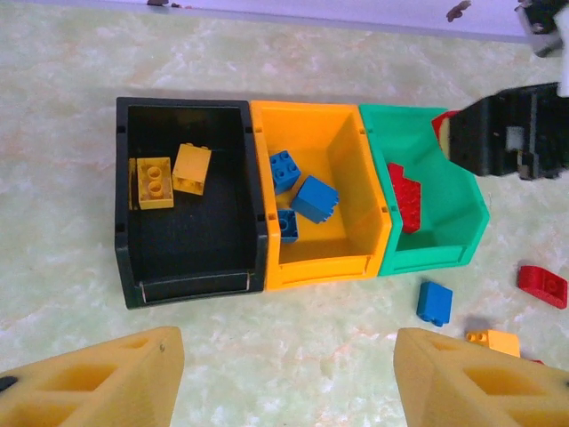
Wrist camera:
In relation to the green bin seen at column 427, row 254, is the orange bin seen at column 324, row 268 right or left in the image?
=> Left
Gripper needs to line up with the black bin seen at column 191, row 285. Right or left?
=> Left
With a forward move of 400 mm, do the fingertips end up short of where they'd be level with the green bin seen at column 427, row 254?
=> Nope
